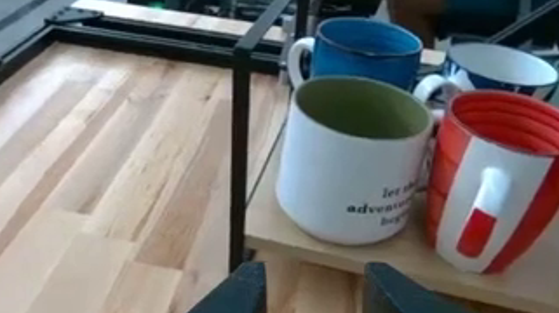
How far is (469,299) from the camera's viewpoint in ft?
1.395

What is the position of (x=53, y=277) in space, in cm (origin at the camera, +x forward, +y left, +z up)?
(40.0, 16.4, -8.8)

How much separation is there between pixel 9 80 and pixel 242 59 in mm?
426

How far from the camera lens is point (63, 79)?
0.666m

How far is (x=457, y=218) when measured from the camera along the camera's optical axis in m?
0.360

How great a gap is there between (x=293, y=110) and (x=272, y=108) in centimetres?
29.0

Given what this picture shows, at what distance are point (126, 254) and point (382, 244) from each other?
0.635ft

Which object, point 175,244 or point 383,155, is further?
point 175,244

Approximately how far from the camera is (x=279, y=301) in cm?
40.6

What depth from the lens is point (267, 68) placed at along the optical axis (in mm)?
745

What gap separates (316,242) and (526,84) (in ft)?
0.612

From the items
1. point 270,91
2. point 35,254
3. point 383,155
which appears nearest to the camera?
point 383,155

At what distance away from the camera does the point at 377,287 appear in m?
0.093

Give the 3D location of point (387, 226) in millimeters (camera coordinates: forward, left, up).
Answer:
(387, -74, -49)

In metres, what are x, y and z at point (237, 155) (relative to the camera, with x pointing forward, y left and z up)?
(0.363, 0.027, 0.000)

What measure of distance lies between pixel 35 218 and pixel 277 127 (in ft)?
0.901

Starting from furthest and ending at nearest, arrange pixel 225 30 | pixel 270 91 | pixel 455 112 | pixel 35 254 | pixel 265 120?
pixel 225 30 > pixel 270 91 > pixel 265 120 > pixel 35 254 > pixel 455 112

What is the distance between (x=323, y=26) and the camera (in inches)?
18.38

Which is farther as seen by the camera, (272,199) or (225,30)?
(225,30)

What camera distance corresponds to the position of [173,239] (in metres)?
0.451

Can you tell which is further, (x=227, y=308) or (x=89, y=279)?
(x=89, y=279)

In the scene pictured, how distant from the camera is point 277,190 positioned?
421mm

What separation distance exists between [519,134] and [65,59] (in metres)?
0.548
